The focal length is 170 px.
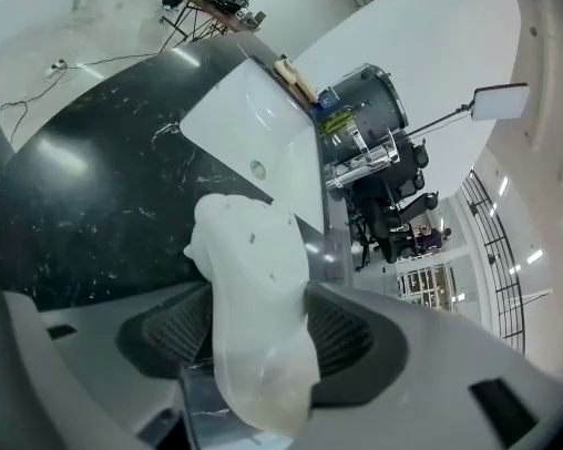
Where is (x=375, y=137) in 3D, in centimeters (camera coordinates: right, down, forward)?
(89.1, -76.9, 135.0)

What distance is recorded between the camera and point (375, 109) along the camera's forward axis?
1130 mm

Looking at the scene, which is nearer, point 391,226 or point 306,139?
point 306,139

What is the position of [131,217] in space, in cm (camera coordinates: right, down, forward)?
(-10.7, -0.2, 9.2)

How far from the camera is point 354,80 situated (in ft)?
3.454

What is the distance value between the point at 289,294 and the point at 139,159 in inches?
6.04

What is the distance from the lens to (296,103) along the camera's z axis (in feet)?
1.604

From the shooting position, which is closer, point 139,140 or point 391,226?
point 139,140

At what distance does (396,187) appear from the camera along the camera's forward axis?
5.744 feet

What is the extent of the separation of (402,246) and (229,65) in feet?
9.786

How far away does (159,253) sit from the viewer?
104 mm

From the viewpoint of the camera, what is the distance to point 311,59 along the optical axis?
840 mm

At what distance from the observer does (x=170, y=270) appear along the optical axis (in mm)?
108

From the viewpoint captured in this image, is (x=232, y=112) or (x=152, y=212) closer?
(x=152, y=212)

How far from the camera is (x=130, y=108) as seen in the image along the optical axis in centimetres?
9.4

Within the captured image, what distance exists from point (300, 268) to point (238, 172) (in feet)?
0.452

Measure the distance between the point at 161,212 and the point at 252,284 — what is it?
91 mm
